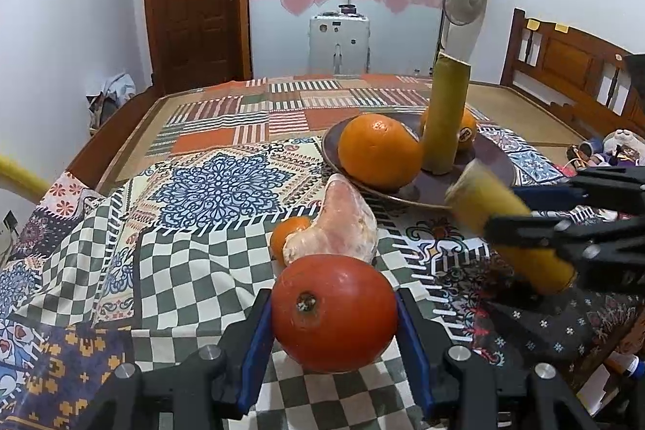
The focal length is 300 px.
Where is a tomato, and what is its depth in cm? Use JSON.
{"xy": [334, 309], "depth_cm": 9.2}
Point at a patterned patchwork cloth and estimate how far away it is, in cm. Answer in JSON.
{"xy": [142, 274], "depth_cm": 17.5}
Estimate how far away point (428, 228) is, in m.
0.227
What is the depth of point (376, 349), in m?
0.095
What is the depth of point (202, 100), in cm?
100.9
